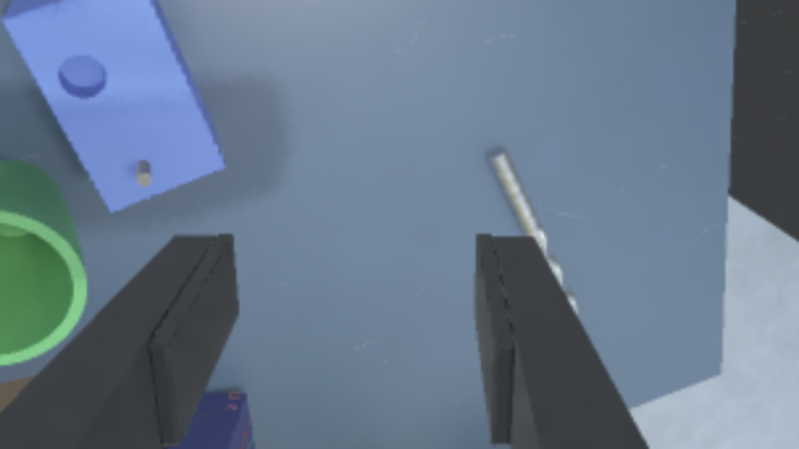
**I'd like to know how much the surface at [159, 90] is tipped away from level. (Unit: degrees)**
0

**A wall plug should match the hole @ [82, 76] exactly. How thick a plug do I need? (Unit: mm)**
12

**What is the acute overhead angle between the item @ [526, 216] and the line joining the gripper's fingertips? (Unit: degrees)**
64

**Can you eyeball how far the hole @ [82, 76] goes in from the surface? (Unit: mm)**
10

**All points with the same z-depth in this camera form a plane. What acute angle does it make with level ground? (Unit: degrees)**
32

